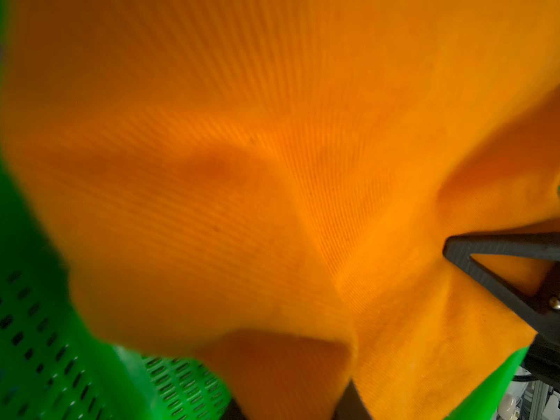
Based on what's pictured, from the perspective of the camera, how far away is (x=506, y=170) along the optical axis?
124 millimetres

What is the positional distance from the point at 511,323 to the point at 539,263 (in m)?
0.05

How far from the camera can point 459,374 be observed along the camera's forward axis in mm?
157

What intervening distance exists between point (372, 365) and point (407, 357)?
0.089ft

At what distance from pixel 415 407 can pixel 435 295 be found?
0.220 ft

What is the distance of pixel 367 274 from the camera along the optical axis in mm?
121

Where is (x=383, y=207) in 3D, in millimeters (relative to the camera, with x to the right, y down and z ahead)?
(45, -1, 102)

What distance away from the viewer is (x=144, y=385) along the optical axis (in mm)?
138

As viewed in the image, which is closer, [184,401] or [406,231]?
[406,231]

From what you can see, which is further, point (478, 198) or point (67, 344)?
point (478, 198)

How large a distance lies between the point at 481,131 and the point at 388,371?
4.92 inches

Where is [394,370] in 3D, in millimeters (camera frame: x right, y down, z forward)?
(65, 85, 133)

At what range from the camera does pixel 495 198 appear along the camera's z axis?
12.9cm

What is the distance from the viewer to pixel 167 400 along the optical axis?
146 mm

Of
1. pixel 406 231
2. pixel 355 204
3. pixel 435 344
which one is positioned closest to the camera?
pixel 355 204

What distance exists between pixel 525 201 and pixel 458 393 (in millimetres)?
128

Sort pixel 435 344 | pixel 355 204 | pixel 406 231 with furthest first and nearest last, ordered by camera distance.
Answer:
pixel 435 344
pixel 406 231
pixel 355 204

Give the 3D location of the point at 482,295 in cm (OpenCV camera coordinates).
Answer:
(13.4, 5.3, 15.3)

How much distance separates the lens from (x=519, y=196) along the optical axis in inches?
4.98

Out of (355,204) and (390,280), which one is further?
(390,280)

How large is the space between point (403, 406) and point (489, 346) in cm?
7.6

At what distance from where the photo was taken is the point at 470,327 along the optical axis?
0.15 meters

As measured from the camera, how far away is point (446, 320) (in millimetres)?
150
